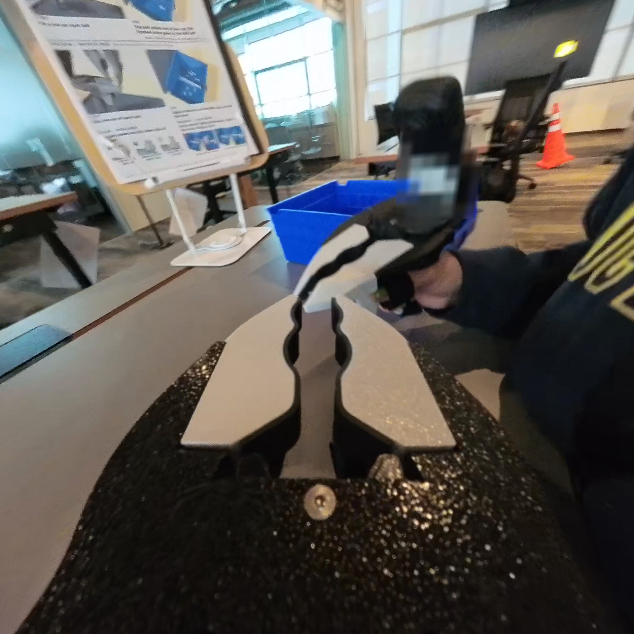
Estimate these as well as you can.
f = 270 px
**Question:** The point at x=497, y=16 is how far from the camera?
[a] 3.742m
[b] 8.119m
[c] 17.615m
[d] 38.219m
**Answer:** a

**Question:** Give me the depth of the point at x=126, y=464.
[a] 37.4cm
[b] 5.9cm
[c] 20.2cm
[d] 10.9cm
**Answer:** b

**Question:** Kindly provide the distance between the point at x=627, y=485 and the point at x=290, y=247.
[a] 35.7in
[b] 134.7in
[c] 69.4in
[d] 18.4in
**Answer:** d

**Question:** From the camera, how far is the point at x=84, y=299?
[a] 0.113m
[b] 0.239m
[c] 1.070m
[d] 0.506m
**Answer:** d

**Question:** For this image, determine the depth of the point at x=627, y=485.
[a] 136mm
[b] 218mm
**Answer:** a

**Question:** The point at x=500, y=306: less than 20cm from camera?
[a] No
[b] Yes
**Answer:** a

